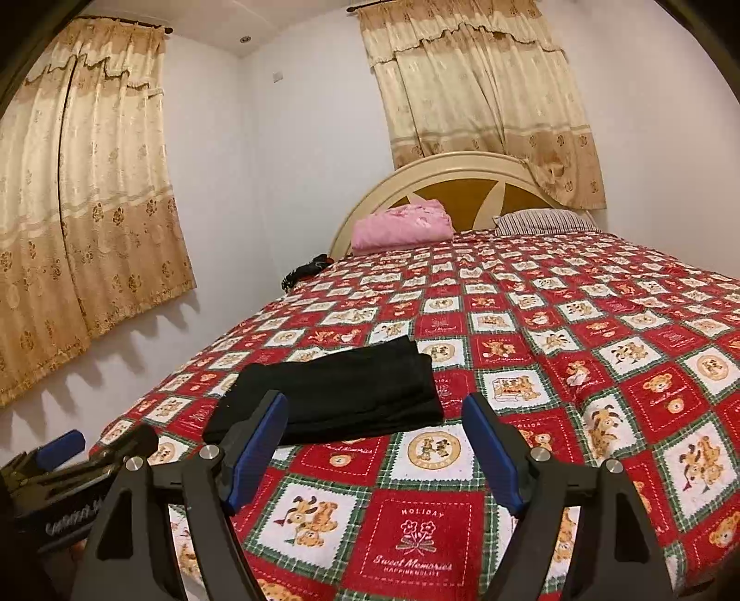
Question: Depth reading at the point at (469, 318)?
Answer: 0.500 meters

Question: Which is more close to camera, the striped pillow located at (544, 221) or the point at (484, 341)?
Answer: the point at (484, 341)

Question: What depth does the camera see the point at (368, 536) at?
Answer: 0.172 meters

Question: Report the depth value at the point at (192, 390).
Answer: 0.443 meters

